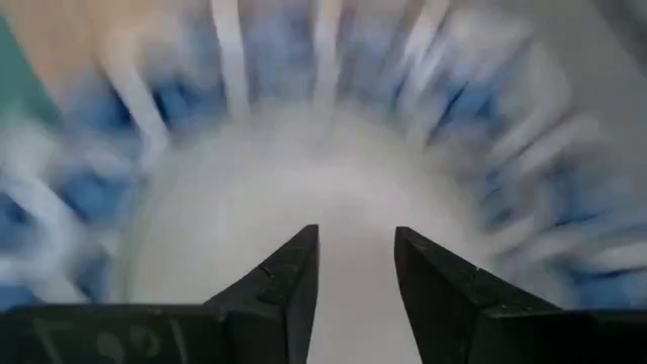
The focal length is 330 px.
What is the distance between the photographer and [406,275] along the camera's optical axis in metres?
0.091

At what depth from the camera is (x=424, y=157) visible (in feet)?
0.662

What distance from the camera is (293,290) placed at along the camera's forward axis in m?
0.066

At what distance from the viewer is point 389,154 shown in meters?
0.202

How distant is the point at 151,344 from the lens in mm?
35

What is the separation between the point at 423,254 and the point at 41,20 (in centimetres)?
21.6

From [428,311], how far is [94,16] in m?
0.209

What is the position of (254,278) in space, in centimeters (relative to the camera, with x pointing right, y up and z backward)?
(-1.5, -2.0, -6.9)

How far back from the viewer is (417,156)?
0.663 ft

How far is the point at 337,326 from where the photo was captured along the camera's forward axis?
161 mm

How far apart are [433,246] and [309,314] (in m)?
0.038

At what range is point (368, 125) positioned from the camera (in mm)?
204

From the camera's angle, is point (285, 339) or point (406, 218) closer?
point (285, 339)

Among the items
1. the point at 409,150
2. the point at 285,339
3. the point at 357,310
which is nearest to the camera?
the point at 285,339

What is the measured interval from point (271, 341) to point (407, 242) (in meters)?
0.050

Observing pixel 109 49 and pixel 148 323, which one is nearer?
pixel 148 323

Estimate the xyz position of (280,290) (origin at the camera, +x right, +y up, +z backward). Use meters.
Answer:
(-0.009, -0.021, -0.064)
